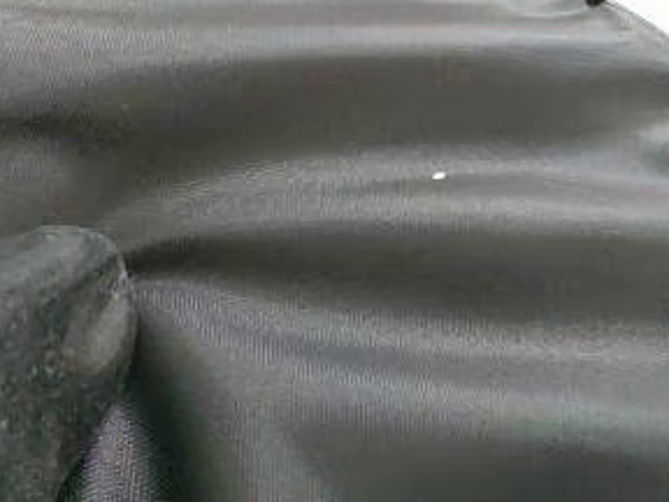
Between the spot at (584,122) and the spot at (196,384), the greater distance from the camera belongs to the spot at (584,122).
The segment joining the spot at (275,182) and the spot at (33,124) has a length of 3 cm.
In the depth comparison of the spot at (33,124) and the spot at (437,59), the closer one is the spot at (33,124).
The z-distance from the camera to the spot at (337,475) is 10 cm.
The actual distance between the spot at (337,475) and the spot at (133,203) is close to 4 cm.
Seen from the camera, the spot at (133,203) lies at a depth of 12 cm.
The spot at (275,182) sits 13 cm from the camera.
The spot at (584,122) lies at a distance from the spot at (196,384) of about 12 cm.
